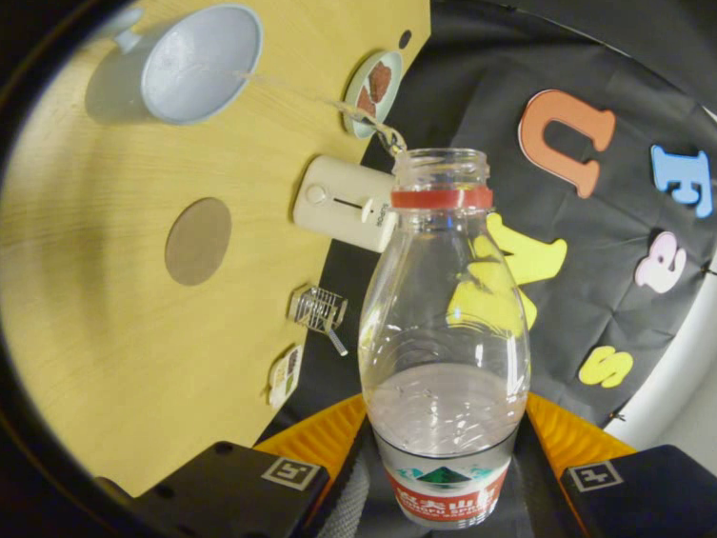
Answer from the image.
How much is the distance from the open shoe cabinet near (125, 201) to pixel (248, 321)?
I don't see any open shoe cabinet in this image.

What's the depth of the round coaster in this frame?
0.305 meters.

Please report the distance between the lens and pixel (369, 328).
Around 0.098 meters.

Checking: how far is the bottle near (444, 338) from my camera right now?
The depth is 0.084 meters.

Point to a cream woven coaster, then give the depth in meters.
I can't see the cream woven coaster here.

